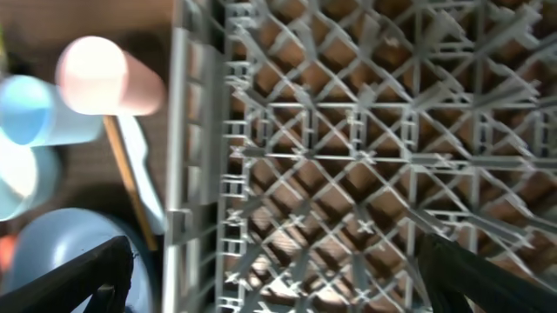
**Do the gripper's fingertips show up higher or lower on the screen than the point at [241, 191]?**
lower

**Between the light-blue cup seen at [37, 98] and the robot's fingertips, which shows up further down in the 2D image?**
the robot's fingertips

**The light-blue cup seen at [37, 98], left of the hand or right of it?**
left

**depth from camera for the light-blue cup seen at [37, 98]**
12.6 in

